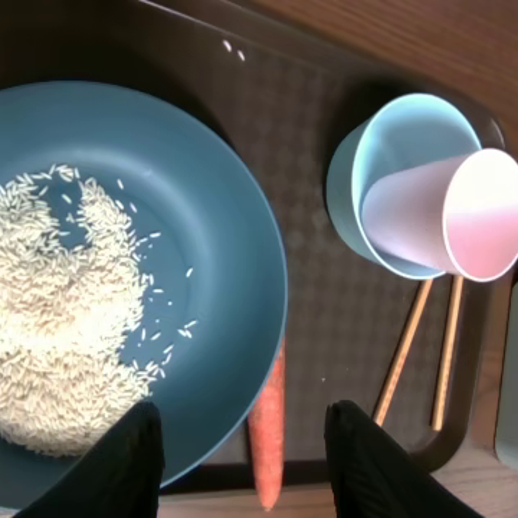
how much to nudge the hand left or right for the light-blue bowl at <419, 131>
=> right 12.0 centimetres
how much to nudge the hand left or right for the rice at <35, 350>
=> left 10.9 centimetres
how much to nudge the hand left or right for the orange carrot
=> right 1.3 centimetres
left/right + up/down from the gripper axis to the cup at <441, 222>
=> right 10.7 centimetres and down 2.1 centimetres
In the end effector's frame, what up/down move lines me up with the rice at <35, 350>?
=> down 7.7 centimetres
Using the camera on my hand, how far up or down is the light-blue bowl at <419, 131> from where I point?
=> up 1.0 centimetres
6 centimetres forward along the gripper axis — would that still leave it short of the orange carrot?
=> yes
